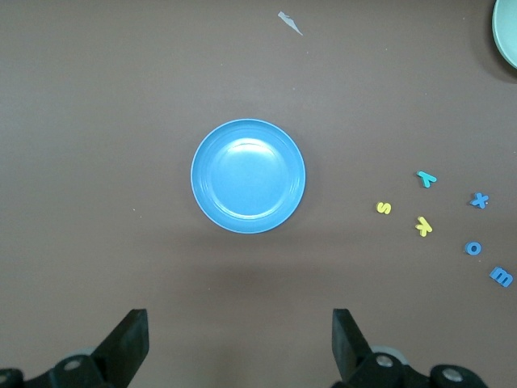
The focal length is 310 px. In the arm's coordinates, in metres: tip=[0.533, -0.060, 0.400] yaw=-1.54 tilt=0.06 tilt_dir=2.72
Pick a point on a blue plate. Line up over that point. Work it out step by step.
Blue plate: at (248, 175)
Going straight down, the gripper lands at: (261, 200)
Offset right in the picture ≈ -0.022 m
Offset up in the picture ≈ 0.046 m
Picture right, in the arm's axes = (cos(yaw), sin(yaw)) = (cos(-1.54), sin(-1.54)) = (0.031, -1.000)
Picture up, in the arm's axes = (-sin(yaw), cos(yaw)) = (1.000, 0.031)
Move = offset right × picture right + offset up × picture up = -0.022 × (0.031, -1.000) + 0.046 × (1.000, 0.031) = (0.045, 0.023) m
Goal = tip + move = (0.533, -0.060) + (0.045, 0.023) = (0.578, -0.037) m
Length of the move = √(0.045² + 0.023²) = 0.051 m
Lined up before moving (within 0.02 m)? 0.051 ≥ 0.02, so no
